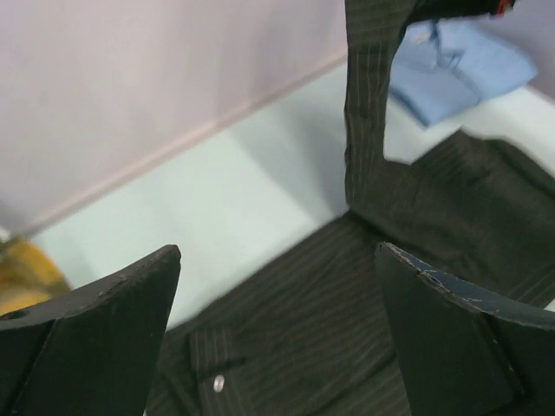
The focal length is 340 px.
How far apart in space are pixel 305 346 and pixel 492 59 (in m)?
0.634

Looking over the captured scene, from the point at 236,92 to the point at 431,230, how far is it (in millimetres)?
393

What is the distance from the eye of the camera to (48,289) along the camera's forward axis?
0.953ft

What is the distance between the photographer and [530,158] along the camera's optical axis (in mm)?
548

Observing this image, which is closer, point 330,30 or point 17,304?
point 17,304

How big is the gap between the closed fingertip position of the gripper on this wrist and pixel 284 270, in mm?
318

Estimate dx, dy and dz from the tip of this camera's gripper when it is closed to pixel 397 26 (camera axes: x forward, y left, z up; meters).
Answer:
(0.190, -0.120, 0.202)

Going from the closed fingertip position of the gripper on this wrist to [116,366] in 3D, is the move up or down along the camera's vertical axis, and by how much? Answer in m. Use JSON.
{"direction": "down", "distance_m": 0.026}

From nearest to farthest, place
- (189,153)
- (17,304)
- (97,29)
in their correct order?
(17,304) → (97,29) → (189,153)

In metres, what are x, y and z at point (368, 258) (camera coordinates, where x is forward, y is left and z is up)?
(0.468, -0.121, -0.071)

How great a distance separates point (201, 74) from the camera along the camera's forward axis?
517 millimetres

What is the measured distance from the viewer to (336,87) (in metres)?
0.654

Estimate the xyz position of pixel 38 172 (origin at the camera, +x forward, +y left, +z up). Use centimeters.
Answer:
(45.9, 33.7, 4.8)

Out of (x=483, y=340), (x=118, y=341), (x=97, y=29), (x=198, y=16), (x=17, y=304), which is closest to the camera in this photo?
(x=483, y=340)

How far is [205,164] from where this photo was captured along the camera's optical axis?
56.9cm

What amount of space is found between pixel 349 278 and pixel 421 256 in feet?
0.343

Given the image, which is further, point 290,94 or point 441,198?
point 290,94

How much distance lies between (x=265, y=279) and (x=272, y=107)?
335 millimetres

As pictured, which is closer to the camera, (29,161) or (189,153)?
(29,161)

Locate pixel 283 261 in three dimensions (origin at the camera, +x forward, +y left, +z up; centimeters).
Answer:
(46.7, -0.2, -7.5)

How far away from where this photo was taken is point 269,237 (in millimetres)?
498

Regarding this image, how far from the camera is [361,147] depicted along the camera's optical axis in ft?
1.331

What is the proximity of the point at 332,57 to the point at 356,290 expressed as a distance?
486mm

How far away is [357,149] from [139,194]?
0.353 meters

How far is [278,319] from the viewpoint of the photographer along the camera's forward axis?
0.430 metres

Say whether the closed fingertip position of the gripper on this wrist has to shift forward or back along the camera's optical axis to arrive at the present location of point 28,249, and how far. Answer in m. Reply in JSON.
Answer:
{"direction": "forward", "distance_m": 0.154}

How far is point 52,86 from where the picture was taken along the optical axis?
0.393 meters
